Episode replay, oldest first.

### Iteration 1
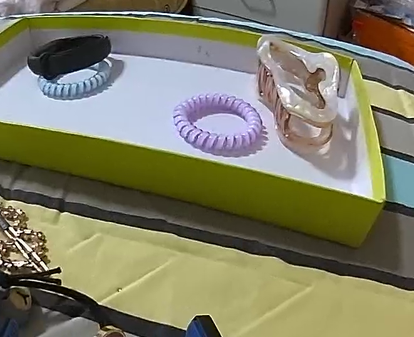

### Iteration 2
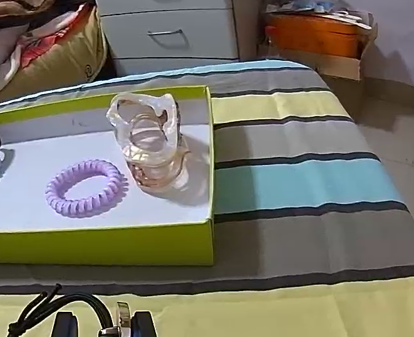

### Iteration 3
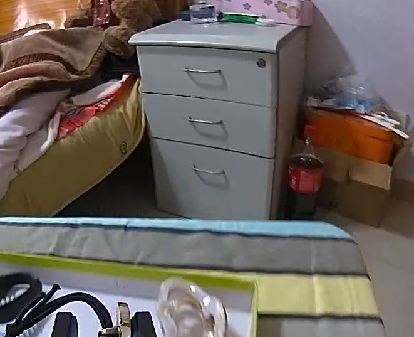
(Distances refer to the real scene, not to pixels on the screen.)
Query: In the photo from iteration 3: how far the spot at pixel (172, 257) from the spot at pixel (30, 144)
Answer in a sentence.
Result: I get 63.1 centimetres.
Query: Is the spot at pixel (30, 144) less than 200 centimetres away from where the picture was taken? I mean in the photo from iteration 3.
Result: Yes
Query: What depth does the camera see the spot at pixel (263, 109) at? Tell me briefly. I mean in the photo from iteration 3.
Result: Somewhere near 96.4 centimetres.
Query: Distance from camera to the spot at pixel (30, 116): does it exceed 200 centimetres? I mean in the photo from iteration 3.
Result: No
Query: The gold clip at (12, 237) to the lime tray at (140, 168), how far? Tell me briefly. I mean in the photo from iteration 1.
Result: Roughly 7.1 centimetres.
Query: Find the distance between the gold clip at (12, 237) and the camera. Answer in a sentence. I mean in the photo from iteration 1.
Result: It's roughly 16.5 centimetres from the lens.
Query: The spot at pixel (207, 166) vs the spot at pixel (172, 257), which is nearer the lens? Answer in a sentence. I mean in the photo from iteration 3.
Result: The spot at pixel (172, 257) is nearer the lens.
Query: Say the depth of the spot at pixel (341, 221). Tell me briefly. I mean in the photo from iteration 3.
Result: 121.7 centimetres.
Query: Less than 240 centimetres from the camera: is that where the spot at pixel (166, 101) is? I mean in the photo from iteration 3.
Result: Yes
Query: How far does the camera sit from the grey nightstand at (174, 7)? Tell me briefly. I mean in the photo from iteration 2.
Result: Looks like 95.9 centimetres.
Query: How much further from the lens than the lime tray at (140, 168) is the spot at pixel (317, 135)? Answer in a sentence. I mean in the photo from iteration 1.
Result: I'd say 3.5 centimetres.
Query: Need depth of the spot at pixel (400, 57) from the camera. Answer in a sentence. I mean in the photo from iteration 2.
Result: It's about 125.0 centimetres away.
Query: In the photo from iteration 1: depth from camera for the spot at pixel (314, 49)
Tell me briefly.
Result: Depth: 27.4 centimetres.
